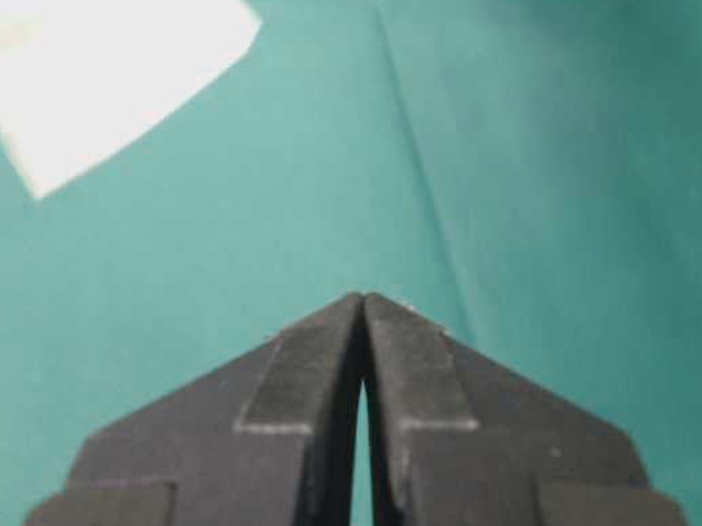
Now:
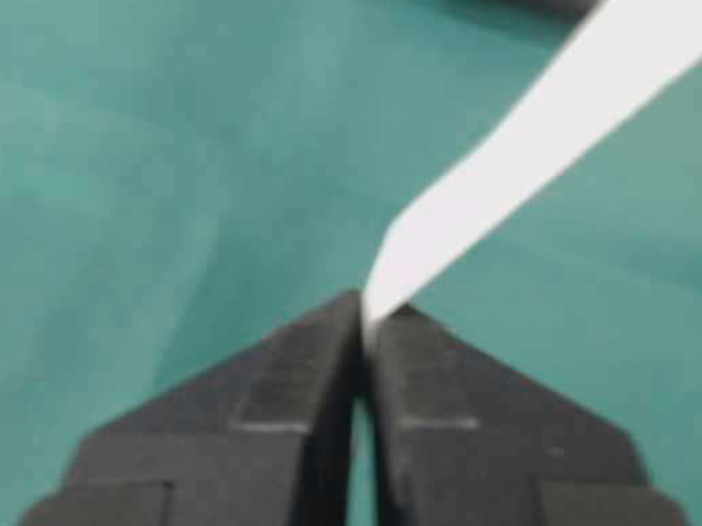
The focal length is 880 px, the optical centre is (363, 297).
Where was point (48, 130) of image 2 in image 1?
out of view
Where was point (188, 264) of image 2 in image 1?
out of view
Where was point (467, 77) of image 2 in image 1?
out of view
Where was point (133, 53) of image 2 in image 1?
out of view
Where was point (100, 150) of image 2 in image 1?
out of view
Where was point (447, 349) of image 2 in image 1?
on the gripper
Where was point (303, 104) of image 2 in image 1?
out of view
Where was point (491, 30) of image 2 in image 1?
out of view
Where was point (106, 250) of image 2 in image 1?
out of view
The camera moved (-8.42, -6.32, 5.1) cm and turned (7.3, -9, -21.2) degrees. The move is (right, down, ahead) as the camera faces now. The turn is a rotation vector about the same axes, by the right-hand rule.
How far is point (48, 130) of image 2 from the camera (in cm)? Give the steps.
In image 1: out of view, so can't triangulate
Depth by eye ~ 32.6 cm
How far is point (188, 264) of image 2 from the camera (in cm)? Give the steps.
In image 1: out of view, so can't triangulate
Depth by eye ~ 30.0 cm
